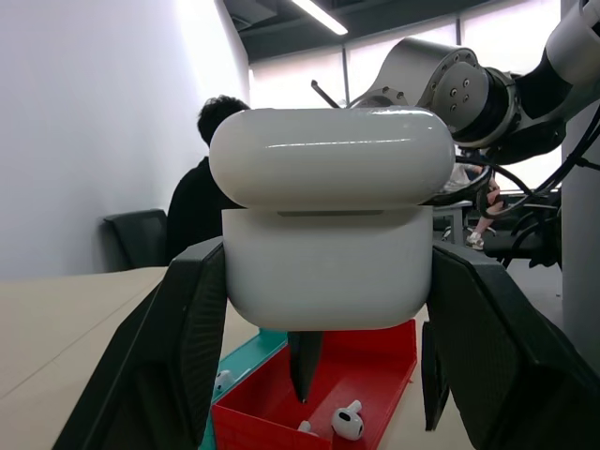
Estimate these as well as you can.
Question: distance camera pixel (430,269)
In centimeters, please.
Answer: Close to 8.9 centimeters.

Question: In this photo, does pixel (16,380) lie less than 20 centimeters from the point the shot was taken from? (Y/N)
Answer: N.

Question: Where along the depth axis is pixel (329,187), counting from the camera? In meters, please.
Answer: Roughly 0.076 meters.

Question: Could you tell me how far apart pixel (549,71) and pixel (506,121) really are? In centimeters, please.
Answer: About 4.6 centimeters.

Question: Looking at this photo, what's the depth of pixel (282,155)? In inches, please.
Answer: The camera is 2.9 inches from pixel (282,155).

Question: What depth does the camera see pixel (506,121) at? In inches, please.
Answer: I'd estimate 11.9 inches.

